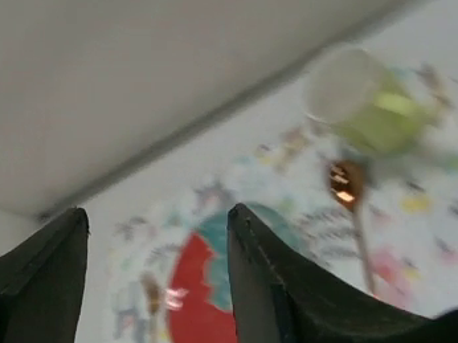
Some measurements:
What would you say the width of the pale yellow-green cup is? Measure in inches. Format: JSON
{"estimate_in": 2.8}
How much does the pale yellow-green cup measure along its longest side? Measure in inches. Format: JSON
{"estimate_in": 4.9}
Let me know the depth of the pale yellow-green cup. Measure in inches. Format: JSON
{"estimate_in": 18.6}
What's the straight distance from the pale yellow-green cup at pixel [352, 96] over to the spoon at pixel [347, 179]? Measure in inches. Format: JSON
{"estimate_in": 4.5}
